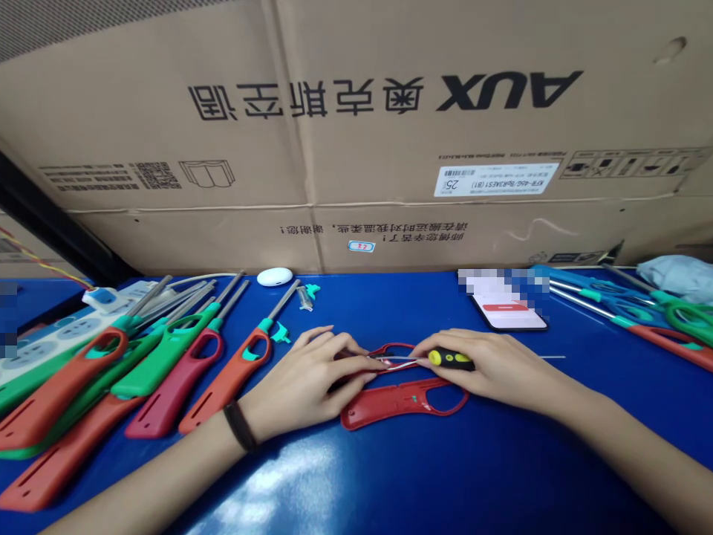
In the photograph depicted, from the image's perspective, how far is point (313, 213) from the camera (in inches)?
13.78

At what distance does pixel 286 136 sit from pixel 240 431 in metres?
0.374

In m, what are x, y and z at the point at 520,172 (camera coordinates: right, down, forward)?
(0.206, -0.159, 0.303)

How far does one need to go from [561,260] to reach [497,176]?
278 mm

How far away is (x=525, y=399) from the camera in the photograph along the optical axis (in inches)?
7.55

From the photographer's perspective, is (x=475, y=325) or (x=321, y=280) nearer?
(x=475, y=325)

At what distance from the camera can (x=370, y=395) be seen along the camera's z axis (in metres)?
0.239

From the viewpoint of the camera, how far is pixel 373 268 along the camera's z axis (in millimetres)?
442

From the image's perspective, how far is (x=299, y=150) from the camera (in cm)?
28.5

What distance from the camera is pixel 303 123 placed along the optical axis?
26.1cm

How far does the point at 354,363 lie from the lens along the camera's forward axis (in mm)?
229

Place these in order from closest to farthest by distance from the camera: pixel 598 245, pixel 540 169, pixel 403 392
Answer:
pixel 403 392, pixel 540 169, pixel 598 245

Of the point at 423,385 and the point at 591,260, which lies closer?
the point at 423,385

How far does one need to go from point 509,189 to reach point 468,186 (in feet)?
0.186

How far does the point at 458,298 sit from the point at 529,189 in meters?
0.222

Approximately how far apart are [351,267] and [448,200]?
0.213m

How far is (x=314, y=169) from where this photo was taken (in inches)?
11.78

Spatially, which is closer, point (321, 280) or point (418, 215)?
point (418, 215)

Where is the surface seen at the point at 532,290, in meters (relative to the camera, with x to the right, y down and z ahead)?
(0.261, 0.045, 0.357)

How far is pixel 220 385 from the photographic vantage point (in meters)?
0.243

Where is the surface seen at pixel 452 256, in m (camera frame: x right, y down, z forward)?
(0.167, -0.026, 0.419)

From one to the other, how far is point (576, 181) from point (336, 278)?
0.388 m

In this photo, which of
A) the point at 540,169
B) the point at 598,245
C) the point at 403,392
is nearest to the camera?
the point at 403,392
